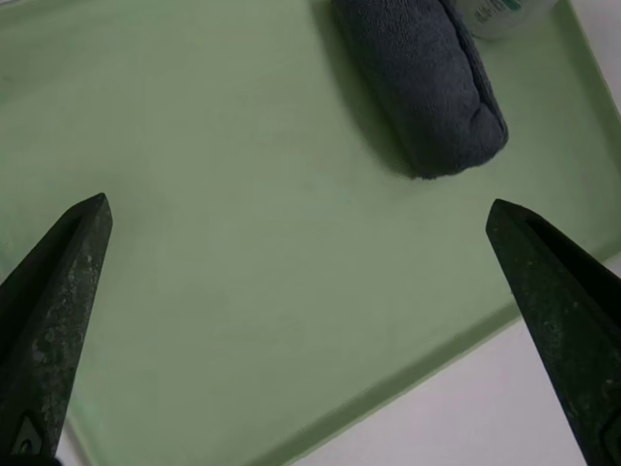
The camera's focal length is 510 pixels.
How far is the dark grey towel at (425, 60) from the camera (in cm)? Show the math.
Actual size: about 5.6 cm
Opposite edges: (373, 88), (471, 36)
Size in the image = sqrt((471 - 373)^2 + (88 - 36)^2) = 111 px
Depth = focal length * actual size / size in the image = 510 * 5.6 / 111 = 25.7 cm
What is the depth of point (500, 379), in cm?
30.9
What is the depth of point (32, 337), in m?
0.08
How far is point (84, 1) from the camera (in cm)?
26.3
